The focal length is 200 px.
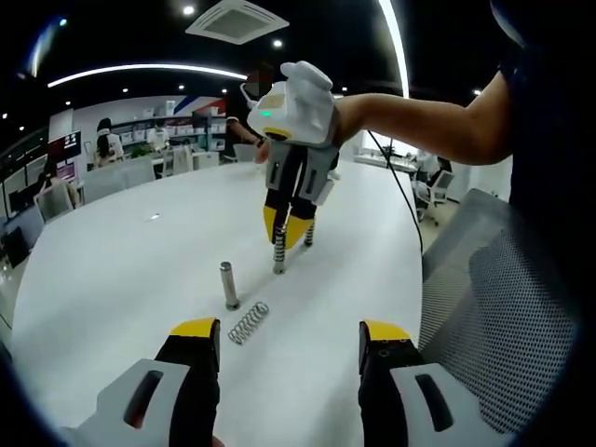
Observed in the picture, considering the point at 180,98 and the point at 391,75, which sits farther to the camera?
the point at 180,98

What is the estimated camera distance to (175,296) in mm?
202

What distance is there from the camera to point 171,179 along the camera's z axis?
0.871 meters

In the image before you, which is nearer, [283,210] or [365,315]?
[365,315]

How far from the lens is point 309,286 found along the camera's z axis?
24.3 centimetres

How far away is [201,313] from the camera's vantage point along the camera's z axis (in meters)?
0.187

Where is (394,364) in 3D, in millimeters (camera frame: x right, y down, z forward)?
(41, 56, 61)

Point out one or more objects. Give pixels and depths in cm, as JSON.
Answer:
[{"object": "spring", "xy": [277, 250], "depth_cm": 25.0}]

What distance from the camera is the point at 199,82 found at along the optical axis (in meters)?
3.337

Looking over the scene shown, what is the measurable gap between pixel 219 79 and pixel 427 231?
5.548m

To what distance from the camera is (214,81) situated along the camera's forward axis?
3.518 metres

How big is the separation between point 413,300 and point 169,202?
0.658 meters

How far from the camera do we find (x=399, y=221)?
1.547 ft

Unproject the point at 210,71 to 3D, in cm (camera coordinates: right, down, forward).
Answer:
(-156.6, -295.2, 248.9)

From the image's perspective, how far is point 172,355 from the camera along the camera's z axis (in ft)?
0.204

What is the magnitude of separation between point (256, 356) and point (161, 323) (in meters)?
0.112

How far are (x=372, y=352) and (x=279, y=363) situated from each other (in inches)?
4.10

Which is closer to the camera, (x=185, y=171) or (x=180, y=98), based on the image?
(x=185, y=171)
